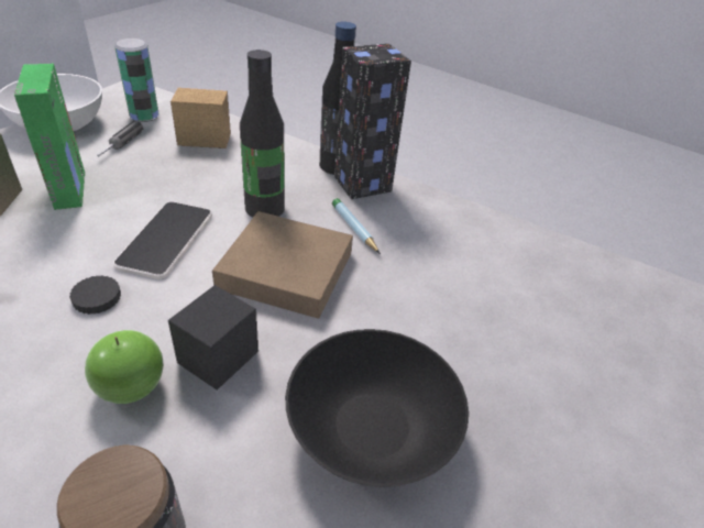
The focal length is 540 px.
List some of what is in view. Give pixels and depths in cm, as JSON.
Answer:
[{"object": "box", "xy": [201, 118], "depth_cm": 89.9}, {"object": "can", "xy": [136, 79], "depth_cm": 93.0}]

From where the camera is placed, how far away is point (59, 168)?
736 mm

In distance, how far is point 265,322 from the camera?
64.2 centimetres

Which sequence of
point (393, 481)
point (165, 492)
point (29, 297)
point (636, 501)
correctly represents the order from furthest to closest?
point (29, 297)
point (636, 501)
point (393, 481)
point (165, 492)

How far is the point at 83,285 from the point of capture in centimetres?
64.9

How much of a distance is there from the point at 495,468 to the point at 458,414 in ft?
0.21

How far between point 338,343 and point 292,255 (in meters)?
0.16

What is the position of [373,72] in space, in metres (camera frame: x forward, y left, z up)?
(0.721, -0.029, 0.256)

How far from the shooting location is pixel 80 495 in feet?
1.25

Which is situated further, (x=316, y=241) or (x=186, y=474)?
(x=316, y=241)

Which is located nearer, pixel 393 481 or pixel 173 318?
pixel 393 481

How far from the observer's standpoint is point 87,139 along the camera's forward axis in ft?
3.04

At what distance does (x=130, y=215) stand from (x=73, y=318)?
0.20 metres

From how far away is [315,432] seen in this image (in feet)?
1.71

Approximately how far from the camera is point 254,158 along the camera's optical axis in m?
0.73

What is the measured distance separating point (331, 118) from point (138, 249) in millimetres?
348

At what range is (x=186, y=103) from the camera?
0.88 m

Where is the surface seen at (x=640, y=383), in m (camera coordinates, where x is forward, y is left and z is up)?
(0.616, -0.330, -0.136)
